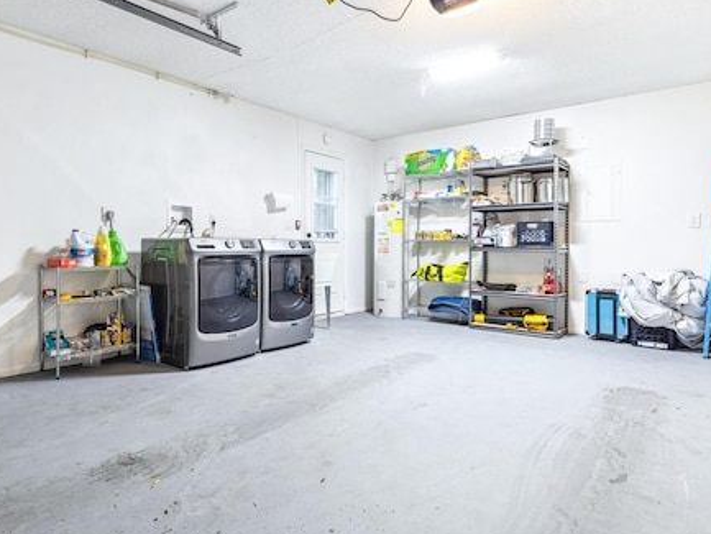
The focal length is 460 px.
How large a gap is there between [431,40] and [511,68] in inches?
40.1

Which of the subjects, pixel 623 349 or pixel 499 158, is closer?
pixel 623 349

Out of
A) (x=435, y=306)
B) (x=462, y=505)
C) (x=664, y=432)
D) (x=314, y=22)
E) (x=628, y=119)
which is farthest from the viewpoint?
(x=435, y=306)

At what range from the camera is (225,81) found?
14.5 feet

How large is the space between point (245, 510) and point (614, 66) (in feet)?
15.0

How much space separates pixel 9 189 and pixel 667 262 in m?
5.97

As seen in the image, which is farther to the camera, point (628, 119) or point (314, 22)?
point (628, 119)

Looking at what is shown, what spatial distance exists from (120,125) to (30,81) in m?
0.72

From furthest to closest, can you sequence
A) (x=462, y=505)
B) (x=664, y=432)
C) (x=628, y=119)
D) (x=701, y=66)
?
1. (x=628, y=119)
2. (x=701, y=66)
3. (x=664, y=432)
4. (x=462, y=505)

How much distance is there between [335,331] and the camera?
527 centimetres

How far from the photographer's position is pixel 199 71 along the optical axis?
416 cm

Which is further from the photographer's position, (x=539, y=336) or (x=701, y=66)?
(x=539, y=336)

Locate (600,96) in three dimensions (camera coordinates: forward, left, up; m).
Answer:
(5.00, -2.59, 1.82)

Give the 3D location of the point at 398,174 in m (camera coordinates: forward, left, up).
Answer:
(6.74, -0.61, 1.36)

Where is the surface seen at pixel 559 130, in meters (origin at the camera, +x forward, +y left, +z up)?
(5.41, -2.34, 1.58)

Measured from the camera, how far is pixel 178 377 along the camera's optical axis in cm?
336

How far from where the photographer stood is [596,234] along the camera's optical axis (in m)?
5.20

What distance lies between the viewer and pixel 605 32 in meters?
3.50

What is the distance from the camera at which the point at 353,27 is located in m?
3.34

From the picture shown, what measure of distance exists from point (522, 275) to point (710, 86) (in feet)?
8.40

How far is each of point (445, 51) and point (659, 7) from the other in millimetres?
1438

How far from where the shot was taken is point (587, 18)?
3.29 meters

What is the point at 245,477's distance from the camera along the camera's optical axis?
6.15 ft
